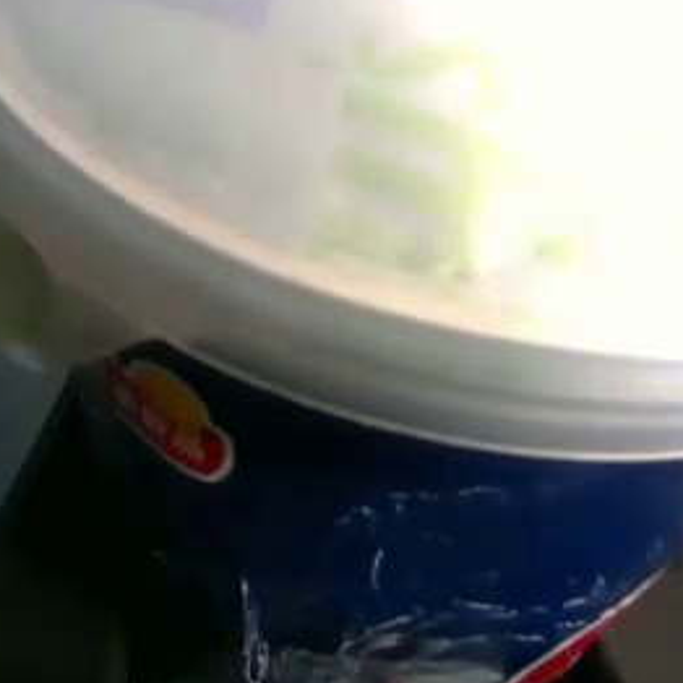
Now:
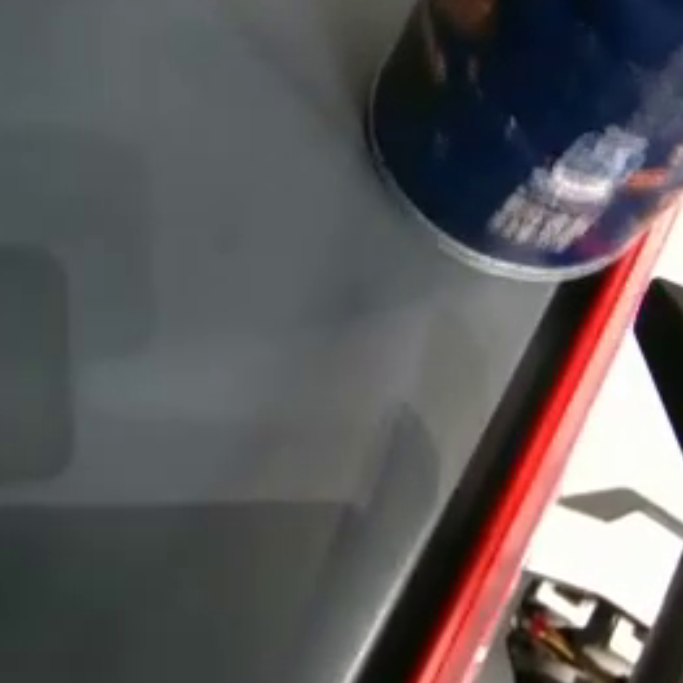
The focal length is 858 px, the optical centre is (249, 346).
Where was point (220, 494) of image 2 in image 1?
out of view
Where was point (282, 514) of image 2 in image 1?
out of view
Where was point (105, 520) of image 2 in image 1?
out of view
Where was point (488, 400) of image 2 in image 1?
out of view
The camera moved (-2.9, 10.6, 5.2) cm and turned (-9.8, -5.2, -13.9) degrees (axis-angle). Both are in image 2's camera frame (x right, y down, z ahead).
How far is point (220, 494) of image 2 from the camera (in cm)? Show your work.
Match in image 1: out of view, so can't triangulate
Estimated depth: about 15.1 cm
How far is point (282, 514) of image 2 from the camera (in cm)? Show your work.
Match in image 1: out of view, so can't triangulate
Estimated depth: about 15.1 cm
